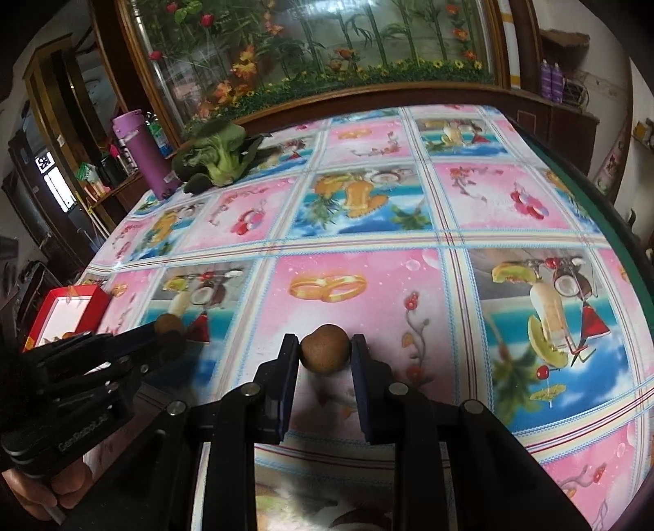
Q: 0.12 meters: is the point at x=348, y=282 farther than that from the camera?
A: Yes
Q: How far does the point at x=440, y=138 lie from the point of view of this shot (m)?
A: 0.288
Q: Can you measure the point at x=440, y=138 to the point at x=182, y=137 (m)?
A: 1.426
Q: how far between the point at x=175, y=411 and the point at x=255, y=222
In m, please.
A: 0.211
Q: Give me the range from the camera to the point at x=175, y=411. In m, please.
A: 0.061
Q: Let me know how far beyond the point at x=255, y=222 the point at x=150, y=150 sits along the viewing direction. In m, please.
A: 0.119
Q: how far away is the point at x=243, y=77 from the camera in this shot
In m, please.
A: 0.869
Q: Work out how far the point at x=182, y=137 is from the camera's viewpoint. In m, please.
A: 1.123
